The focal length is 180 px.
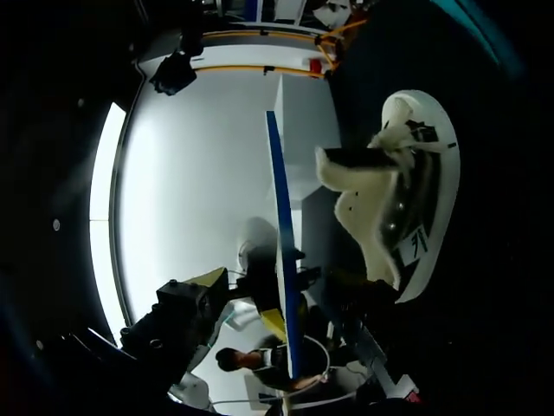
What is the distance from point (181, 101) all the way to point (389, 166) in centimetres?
219.9

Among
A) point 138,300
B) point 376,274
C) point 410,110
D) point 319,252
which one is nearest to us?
point 410,110

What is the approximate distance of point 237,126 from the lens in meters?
1.654

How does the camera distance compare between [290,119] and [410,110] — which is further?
[290,119]

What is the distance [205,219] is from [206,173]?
41.7 cm

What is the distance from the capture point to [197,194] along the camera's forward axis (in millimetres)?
1537

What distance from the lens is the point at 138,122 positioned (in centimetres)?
151.2

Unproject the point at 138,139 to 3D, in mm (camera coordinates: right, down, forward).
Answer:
(-1549, -732, 1489)

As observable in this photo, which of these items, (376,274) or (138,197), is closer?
(376,274)

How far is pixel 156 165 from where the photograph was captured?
1496mm

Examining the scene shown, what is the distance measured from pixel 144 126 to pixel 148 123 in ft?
0.205

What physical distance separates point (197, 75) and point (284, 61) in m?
1.083

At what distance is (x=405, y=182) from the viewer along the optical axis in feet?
0.408

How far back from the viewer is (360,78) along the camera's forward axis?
27.8cm

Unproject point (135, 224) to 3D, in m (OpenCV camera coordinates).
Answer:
(-1.409, 0.176, 1.402)

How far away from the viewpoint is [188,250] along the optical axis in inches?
58.15

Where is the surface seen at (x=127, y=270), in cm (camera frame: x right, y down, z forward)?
(-155.3, 66.8, 132.6)

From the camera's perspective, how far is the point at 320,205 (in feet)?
1.799

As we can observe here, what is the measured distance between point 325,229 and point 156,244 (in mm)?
1603

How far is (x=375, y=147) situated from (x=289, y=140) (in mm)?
258

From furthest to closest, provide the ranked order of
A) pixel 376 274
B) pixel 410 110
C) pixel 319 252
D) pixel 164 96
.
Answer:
pixel 164 96 > pixel 319 252 > pixel 376 274 > pixel 410 110

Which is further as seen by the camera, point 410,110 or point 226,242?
point 226,242

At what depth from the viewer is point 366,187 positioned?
182 mm
